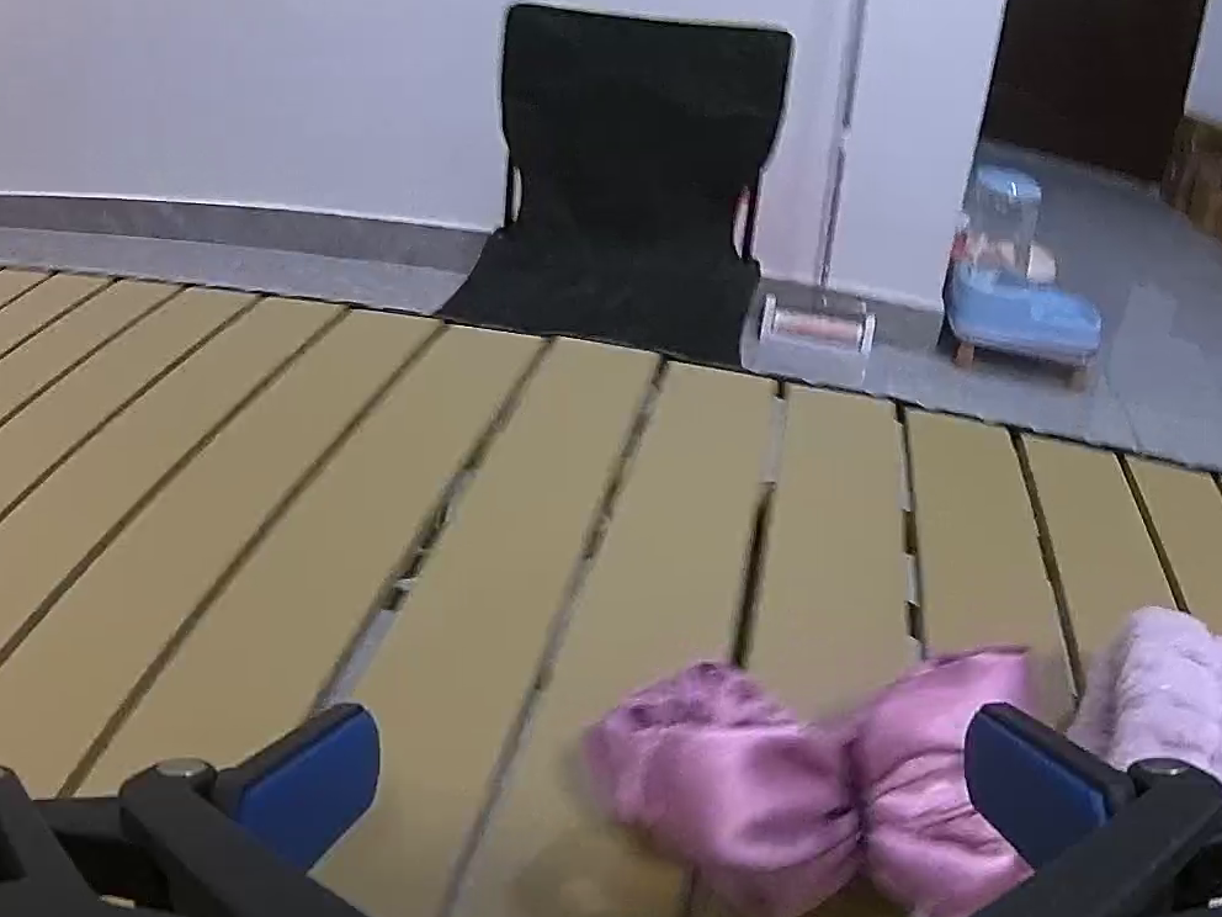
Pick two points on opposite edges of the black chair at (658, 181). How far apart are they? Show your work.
Actual size ≈ 32.4 cm
Opposite edges: (506, 156), (753, 198)
Size in the image = √((753 - 506)² + (198 - 156)²) = 251 px
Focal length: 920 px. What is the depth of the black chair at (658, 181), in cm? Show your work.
Depth = focal length × actual size / size in the image = 920 × 32.4 / 251 = 118.8 cm
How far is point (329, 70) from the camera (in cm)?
156.7
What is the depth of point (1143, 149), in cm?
339.0
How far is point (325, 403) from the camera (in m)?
0.398
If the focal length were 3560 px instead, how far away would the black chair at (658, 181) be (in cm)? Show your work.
Depth = focal length × actual size / size in the image = 3560 × 32.4 / 251 = 459.5 cm
